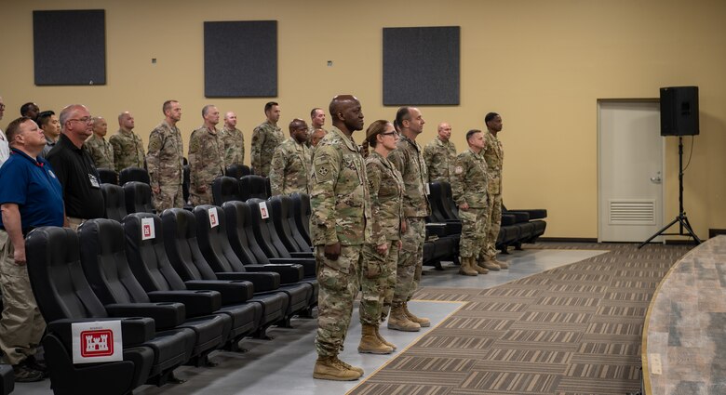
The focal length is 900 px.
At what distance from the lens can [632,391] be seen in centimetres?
482

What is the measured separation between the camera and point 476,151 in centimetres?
969

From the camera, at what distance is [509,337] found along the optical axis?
21.1 feet

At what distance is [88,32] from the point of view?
48.0ft

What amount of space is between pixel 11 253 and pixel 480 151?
5.86 m

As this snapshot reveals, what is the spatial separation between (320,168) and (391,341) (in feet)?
5.81

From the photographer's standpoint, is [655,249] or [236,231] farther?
[655,249]

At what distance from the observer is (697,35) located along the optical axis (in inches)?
523

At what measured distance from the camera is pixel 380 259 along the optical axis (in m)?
5.79

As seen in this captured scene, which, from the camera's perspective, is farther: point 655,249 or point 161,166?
point 655,249

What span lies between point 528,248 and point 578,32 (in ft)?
11.3

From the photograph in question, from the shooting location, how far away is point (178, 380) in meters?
5.06

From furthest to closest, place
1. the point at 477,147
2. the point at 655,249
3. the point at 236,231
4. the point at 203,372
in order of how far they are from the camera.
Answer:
1. the point at 655,249
2. the point at 477,147
3. the point at 236,231
4. the point at 203,372

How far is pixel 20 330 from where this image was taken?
505 cm

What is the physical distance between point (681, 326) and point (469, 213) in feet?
16.5

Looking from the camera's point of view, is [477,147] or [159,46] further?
[159,46]

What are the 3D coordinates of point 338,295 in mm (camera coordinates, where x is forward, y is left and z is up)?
(5070, 139, -551)

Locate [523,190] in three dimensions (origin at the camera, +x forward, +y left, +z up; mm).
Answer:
(13906, -2483, 115)

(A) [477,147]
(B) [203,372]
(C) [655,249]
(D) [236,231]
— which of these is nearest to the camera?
(B) [203,372]

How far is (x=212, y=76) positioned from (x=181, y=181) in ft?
15.3

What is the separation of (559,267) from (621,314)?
11.0ft

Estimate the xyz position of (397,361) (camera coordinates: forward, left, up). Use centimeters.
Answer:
(566, -22, -103)

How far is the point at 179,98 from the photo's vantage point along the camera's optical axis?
14.5 metres
